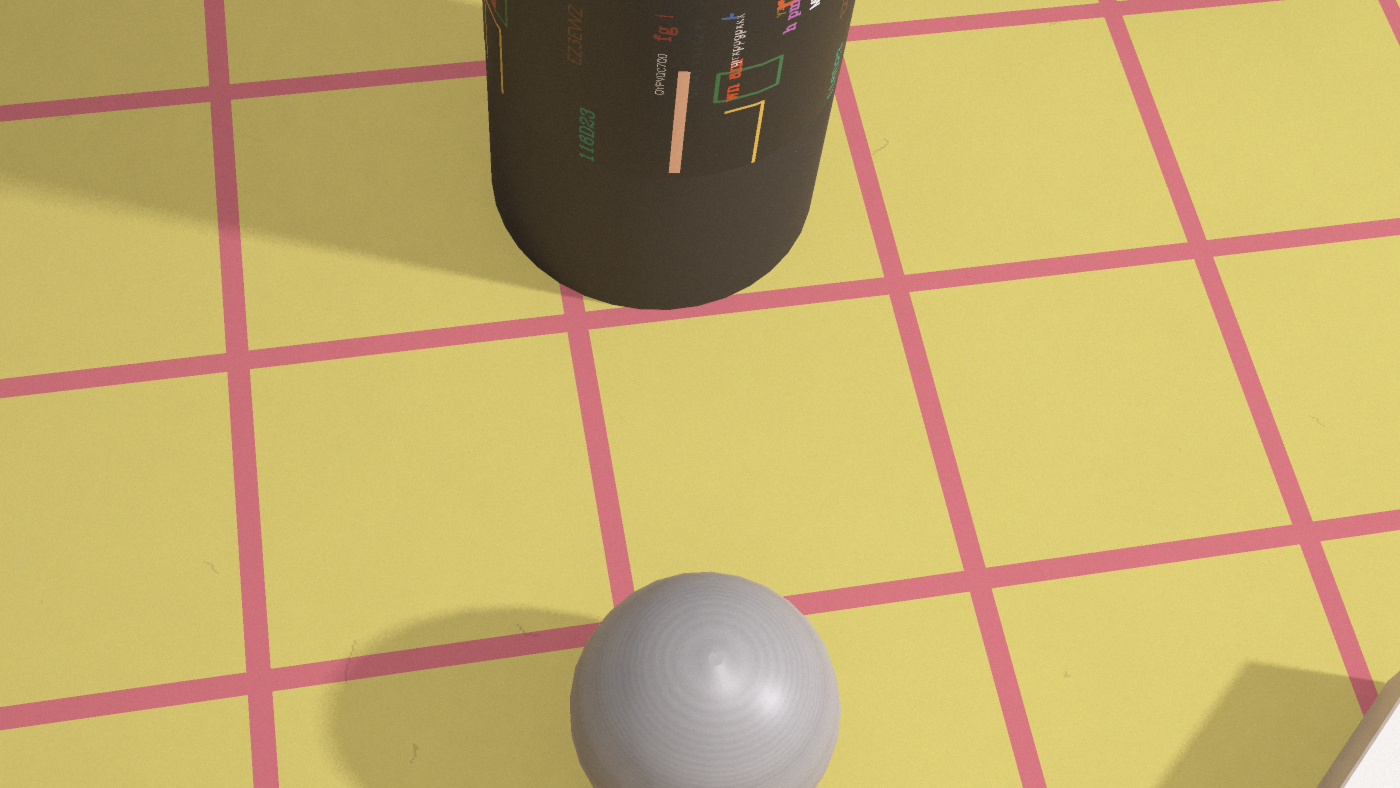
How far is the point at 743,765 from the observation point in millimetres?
246

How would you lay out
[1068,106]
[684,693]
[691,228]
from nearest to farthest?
[684,693]
[691,228]
[1068,106]

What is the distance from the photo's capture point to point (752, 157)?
288 mm

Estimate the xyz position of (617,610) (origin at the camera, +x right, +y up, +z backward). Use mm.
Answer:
(-12, -31, -261)

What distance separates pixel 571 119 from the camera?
0.280m

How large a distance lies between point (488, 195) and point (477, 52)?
3.4 centimetres

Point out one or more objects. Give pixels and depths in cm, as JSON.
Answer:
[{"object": "ball", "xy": [704, 690], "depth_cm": 24.6}]

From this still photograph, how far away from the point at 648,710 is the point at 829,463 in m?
0.076

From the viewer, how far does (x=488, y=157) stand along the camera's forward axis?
0.335 m

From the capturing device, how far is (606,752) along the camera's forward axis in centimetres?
25.1

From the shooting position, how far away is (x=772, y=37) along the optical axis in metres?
0.262

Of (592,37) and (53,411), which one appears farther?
(53,411)

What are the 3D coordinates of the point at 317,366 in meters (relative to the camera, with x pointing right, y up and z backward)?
(-0.066, 0.005, -0.311)

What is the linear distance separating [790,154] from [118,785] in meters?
0.145

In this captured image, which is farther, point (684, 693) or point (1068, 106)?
point (1068, 106)

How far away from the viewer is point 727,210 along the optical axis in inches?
11.75

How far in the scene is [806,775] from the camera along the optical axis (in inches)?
9.96
